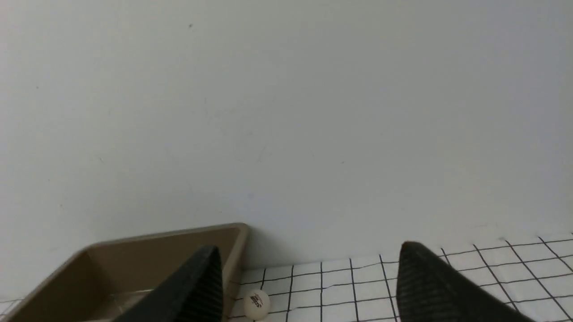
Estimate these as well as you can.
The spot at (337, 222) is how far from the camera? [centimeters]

It's roughly 65.4 cm from the lens.

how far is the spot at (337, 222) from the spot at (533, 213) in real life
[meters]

Best guess: 0.298 m.

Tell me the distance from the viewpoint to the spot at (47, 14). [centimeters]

I'd say 56.5 cm.

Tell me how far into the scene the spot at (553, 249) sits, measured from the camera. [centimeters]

59.7 cm or so.

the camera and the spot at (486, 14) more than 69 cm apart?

no

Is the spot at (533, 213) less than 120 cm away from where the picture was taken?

yes

